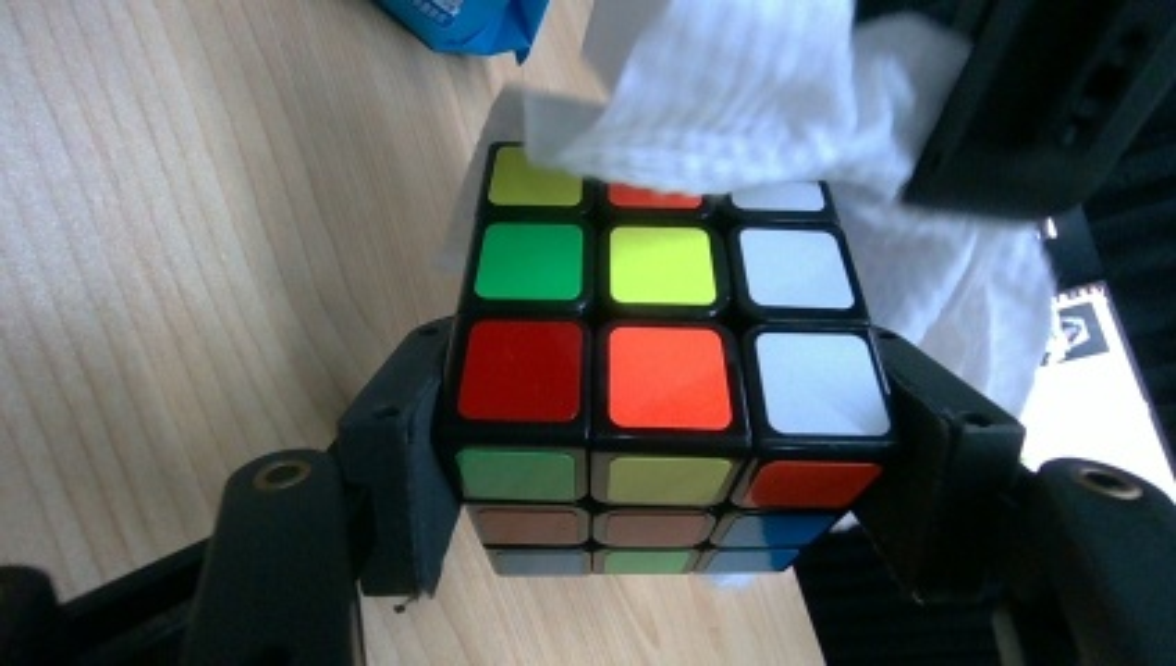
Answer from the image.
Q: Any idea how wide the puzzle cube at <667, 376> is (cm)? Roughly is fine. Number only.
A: 5
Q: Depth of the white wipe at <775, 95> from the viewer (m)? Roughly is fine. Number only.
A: 0.09
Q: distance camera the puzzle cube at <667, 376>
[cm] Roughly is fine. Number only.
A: 7
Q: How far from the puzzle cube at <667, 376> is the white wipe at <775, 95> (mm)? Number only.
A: 49
